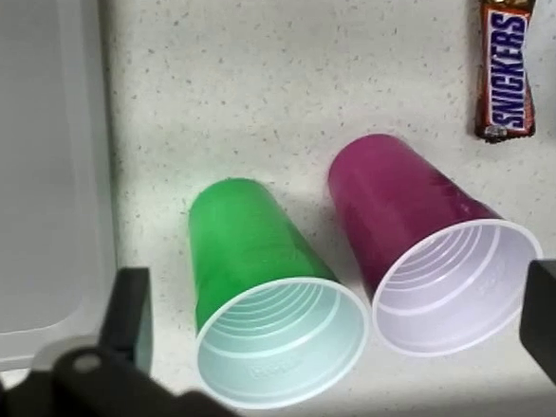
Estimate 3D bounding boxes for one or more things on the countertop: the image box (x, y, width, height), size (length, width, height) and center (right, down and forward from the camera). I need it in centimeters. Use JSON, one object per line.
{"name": "green plastic cup", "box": [189, 179, 180, 229], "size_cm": [9.1, 8.8, 11.8], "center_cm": [-1.1, 3.8, 39.7]}
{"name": "purple plastic cup", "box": [328, 135, 213, 221], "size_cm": [9.4, 8.7, 11.9], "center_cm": [7.7, 1.1, 40.9]}

